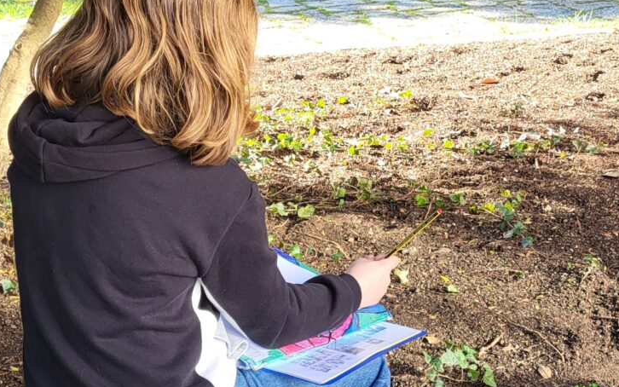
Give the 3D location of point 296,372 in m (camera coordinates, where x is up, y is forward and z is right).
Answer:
(-0.34, 1.70, -0.03)

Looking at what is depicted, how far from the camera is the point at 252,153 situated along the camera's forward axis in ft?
15.0

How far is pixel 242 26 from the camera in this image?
1.57 meters

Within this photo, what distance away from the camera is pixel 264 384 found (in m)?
1.74

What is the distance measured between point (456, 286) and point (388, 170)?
45.6 inches

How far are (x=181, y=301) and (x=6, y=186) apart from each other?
9.36 feet

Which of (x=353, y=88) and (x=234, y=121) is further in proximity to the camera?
(x=353, y=88)

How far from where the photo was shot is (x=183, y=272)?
4.96 feet

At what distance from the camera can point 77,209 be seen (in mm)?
1486

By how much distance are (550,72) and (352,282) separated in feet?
14.3

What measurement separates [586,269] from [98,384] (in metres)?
2.27

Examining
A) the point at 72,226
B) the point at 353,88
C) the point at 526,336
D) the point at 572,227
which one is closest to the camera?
the point at 72,226

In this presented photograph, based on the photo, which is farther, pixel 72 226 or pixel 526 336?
pixel 526 336

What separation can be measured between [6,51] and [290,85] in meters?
2.48

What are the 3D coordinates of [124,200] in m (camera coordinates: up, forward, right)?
(-0.01, 1.46, -0.30)

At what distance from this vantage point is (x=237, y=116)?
1.57 meters

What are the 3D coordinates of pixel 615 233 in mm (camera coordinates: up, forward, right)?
(-161, 3599, 1242)

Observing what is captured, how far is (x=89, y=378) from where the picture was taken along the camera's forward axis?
154cm

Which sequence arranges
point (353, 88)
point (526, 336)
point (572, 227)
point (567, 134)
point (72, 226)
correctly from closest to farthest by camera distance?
point (72, 226) → point (526, 336) → point (572, 227) → point (567, 134) → point (353, 88)

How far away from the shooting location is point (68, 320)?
1528 mm

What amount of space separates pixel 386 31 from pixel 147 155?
583cm

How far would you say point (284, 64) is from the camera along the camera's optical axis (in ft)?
20.4

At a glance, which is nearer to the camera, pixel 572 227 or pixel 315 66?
pixel 572 227
